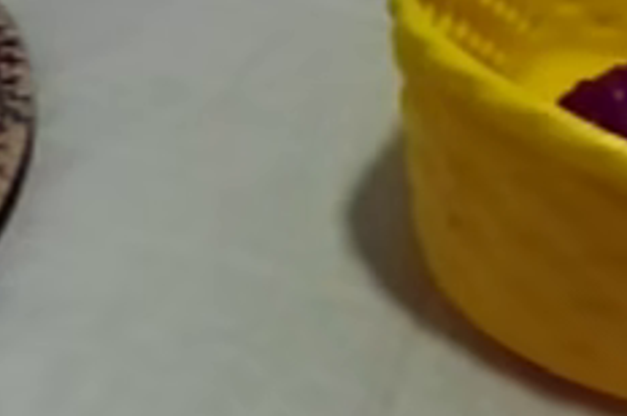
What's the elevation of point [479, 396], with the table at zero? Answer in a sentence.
Its height is 0.0 centimeters.
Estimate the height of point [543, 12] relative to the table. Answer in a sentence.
Its height is 2.6 centimeters.
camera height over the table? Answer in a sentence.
It's 26.0 centimeters up.
